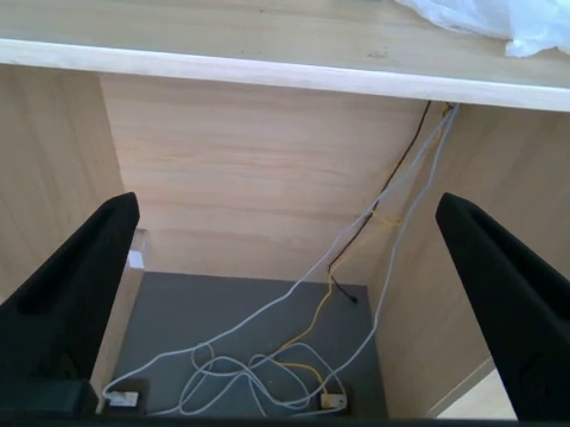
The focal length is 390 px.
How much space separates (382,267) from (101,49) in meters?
1.038

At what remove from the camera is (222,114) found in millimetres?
878

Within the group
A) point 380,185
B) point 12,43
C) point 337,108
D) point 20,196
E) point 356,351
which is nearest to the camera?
point 12,43

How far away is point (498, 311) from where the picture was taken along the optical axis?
0.104m

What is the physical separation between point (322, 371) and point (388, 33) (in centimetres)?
97.6

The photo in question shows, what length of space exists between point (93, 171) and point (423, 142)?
0.722 meters

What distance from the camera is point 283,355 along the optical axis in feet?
3.726

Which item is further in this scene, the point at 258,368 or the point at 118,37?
the point at 258,368

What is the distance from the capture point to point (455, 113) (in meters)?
0.837

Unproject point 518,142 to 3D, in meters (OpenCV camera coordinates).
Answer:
(0.375, -0.113, 0.663)

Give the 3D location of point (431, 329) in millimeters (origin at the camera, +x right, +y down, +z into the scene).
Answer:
(321, 256, 886)

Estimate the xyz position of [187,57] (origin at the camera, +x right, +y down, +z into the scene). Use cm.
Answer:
(-7.1, -11.2, 28.4)

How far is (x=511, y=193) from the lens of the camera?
67.2 cm

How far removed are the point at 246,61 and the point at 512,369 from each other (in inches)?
9.96

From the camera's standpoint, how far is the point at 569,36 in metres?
0.322

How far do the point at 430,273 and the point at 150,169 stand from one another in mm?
711

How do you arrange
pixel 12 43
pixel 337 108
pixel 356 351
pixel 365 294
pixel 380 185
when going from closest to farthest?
pixel 12 43 → pixel 337 108 → pixel 380 185 → pixel 356 351 → pixel 365 294

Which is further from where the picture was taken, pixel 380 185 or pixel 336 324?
pixel 336 324

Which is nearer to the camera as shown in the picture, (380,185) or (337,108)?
(337,108)

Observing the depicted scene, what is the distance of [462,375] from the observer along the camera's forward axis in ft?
2.503

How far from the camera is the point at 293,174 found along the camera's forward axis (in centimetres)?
99.7

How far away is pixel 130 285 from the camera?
1.128 meters

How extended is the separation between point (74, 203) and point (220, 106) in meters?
0.362
